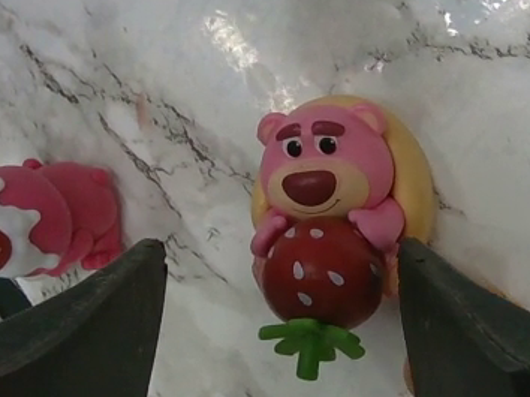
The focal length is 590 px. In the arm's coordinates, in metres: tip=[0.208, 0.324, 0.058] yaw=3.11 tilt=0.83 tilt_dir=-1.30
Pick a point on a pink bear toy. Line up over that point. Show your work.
Pink bear toy: at (32, 217)
Spot straight below the gripper: (279, 253)
Gap right in the image: about -0.075 m
Gap up in the image: about 0.007 m
Image right, in the arm's axes = (cos(yaw), sin(yaw)) = (cos(3.11), sin(3.11)) = (-1.000, 0.032)
Image up, in the arm's axes = (-sin(yaw), cos(yaw)) = (-0.032, -1.000)
Move = gap right * image right + gap up * image up = -0.075 * (-1.000, 0.032) + 0.007 * (-0.032, -1.000) = (0.075, -0.009) m
Goal = tip + move = (0.208, 0.324) + (0.075, -0.009) = (0.283, 0.315) m
Distance to move = sqrt(0.075^2 + (-0.009)^2) = 0.076 m
Already lined up (within 0.02 m)? 0.076 >= 0.02, so no
